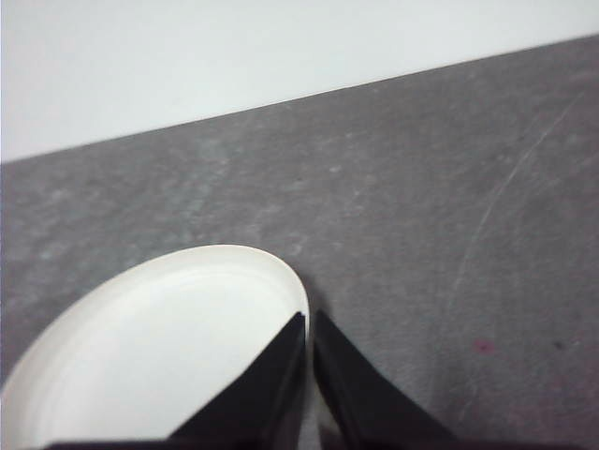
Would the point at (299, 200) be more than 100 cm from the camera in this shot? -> No
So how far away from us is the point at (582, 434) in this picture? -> 19.2 cm or so.
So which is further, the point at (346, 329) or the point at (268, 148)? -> Looks like the point at (268, 148).
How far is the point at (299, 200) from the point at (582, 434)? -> Looks like 30.3 cm.
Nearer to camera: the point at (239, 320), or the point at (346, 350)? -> That would be the point at (346, 350).
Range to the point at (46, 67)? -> Depth: 66.6 cm.
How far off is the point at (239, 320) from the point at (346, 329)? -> About 8.0 cm, straight-line.
